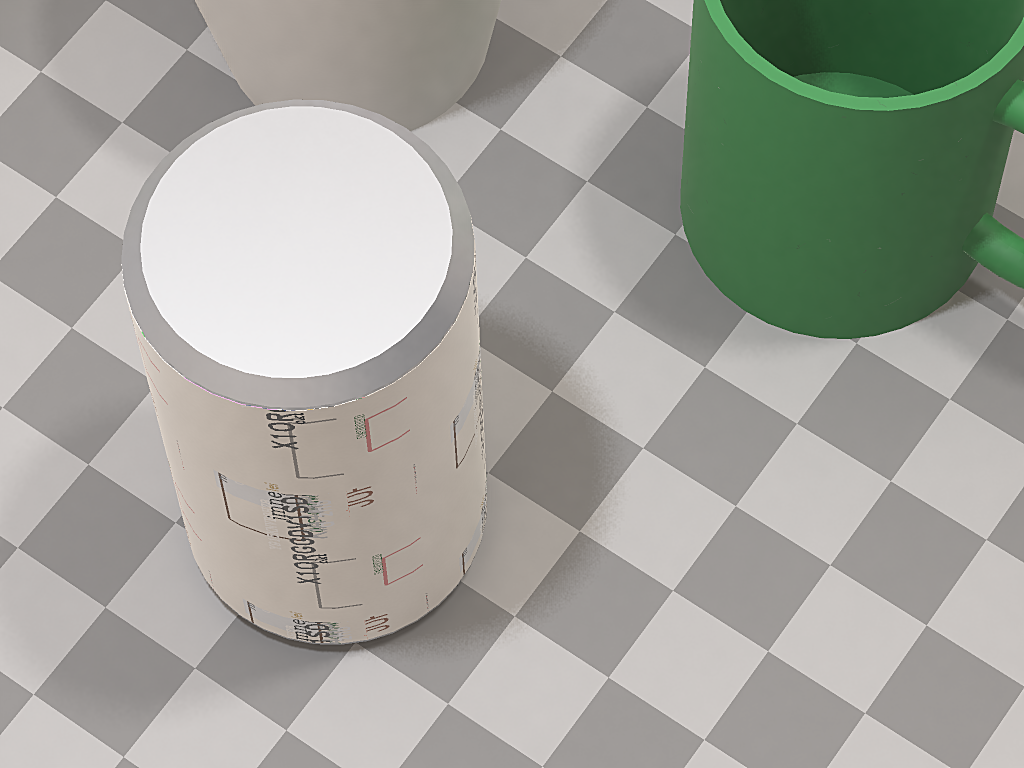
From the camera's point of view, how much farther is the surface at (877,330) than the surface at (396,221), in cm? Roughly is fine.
12 cm.

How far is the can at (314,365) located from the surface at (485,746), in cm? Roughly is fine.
13 cm.

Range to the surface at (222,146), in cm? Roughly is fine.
59 cm.

